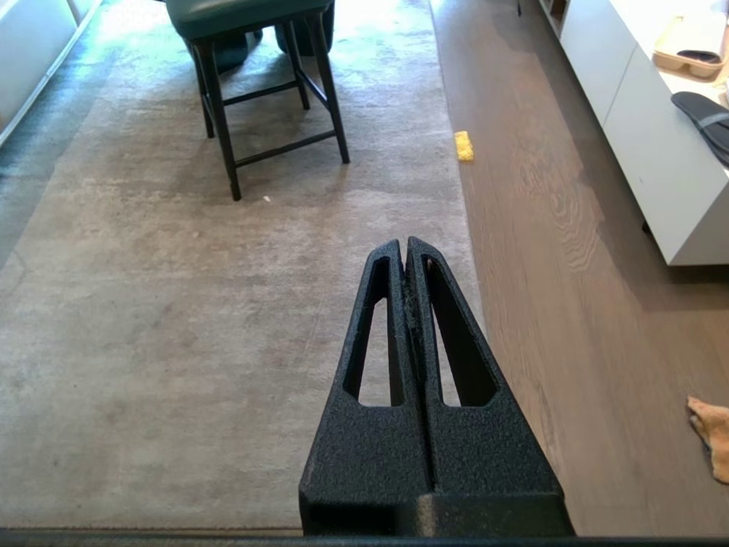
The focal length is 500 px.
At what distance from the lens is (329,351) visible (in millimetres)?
1270

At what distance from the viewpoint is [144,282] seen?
142.8cm

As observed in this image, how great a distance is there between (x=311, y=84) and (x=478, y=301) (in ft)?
3.154

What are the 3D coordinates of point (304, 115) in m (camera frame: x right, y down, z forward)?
(-0.236, -0.612, 1.912)

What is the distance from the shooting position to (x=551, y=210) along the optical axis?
1.554 meters

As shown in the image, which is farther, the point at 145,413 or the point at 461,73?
the point at 461,73

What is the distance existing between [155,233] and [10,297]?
0.440 metres

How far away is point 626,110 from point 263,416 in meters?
1.340

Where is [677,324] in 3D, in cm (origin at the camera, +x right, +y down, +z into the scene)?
(81.9, 13.4, 128.5)

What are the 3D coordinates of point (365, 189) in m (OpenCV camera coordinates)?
(0.002, -0.276, 1.636)

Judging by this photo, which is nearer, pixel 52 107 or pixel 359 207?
pixel 359 207

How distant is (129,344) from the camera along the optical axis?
4.268 feet

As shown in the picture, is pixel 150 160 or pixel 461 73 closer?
pixel 150 160

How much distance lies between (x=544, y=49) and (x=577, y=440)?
174.7 cm

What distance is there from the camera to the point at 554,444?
1105mm

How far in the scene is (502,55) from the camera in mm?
2141

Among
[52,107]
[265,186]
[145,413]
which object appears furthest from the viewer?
[52,107]

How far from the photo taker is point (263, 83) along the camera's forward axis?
2067 millimetres

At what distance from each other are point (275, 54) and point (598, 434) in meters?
1.974

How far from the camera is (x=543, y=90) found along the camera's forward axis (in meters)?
1.976

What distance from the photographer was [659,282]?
4.493 ft

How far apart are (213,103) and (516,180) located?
0.982 metres

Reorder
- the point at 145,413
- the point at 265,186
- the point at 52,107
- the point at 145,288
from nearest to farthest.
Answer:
the point at 145,413, the point at 145,288, the point at 265,186, the point at 52,107
